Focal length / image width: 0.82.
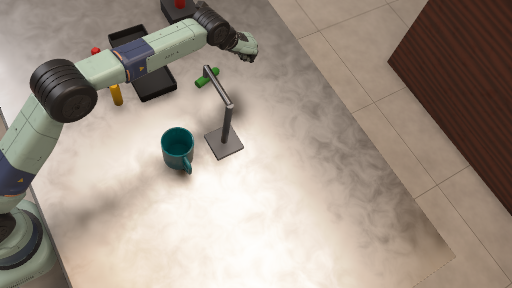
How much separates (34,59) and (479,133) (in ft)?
6.836

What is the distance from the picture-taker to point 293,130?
52.27 inches

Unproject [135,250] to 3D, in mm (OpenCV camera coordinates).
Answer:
(-314, 278, 1104)

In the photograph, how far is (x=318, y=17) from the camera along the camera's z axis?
8.872 feet

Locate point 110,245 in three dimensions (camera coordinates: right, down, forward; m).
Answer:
(-0.378, 0.264, 1.101)

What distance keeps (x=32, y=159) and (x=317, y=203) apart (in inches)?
29.39

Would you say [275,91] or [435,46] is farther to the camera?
[435,46]

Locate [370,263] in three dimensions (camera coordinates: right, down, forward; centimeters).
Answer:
(31.8, 33.2, 117.5)

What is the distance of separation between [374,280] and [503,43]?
1364mm

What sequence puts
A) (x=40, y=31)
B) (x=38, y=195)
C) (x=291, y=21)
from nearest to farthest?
(x=38, y=195), (x=40, y=31), (x=291, y=21)

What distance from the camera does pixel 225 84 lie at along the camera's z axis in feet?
4.489

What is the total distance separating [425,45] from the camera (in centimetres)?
229.8

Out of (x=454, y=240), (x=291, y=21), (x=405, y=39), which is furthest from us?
(x=291, y=21)

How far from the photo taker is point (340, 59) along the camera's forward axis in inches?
101.48

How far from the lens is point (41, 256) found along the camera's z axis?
112.2 centimetres

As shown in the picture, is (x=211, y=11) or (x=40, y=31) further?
(x=40, y=31)

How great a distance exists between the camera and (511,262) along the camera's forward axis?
214.9 cm

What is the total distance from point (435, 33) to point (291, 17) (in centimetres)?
87.9

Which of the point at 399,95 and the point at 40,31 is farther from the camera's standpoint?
the point at 399,95

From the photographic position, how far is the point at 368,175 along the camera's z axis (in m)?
1.294

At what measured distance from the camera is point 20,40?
1335 millimetres

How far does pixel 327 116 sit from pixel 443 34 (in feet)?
3.867

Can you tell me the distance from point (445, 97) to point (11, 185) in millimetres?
2143
